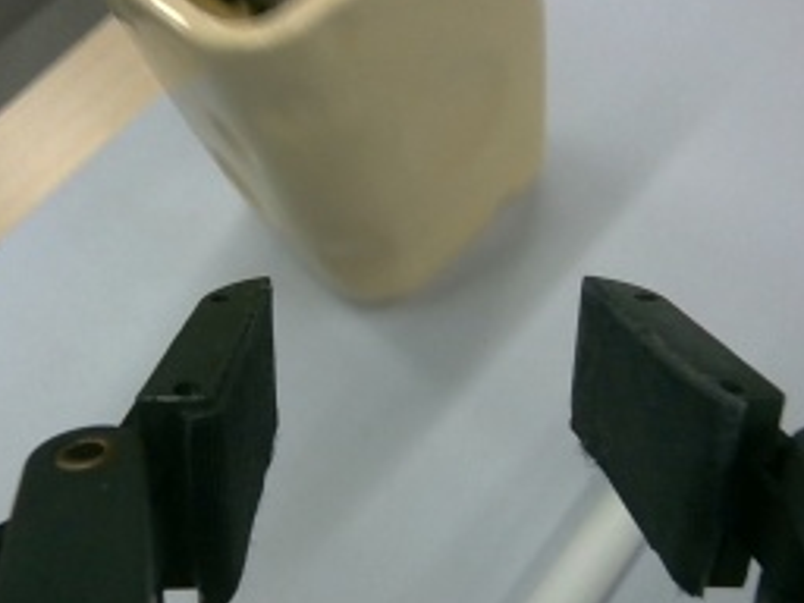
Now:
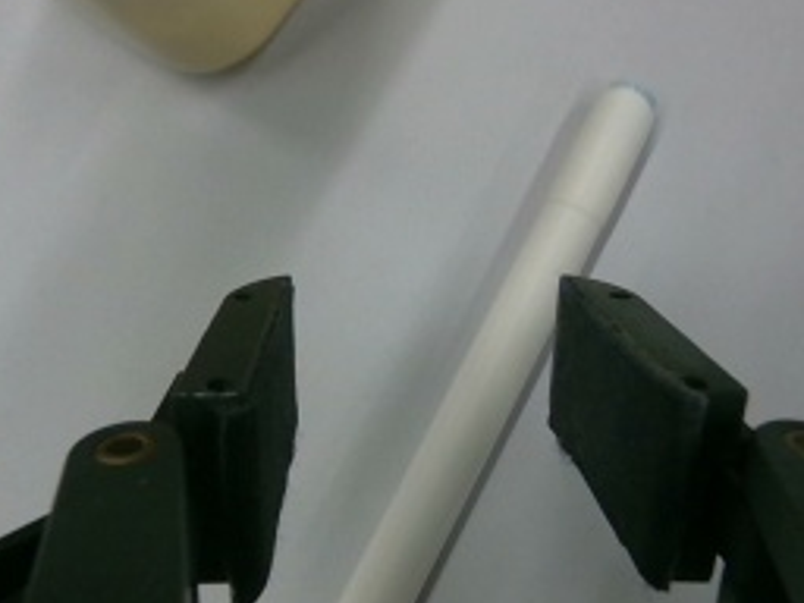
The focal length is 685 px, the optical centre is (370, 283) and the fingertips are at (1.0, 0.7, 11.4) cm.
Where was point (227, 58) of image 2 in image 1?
[385, 289]
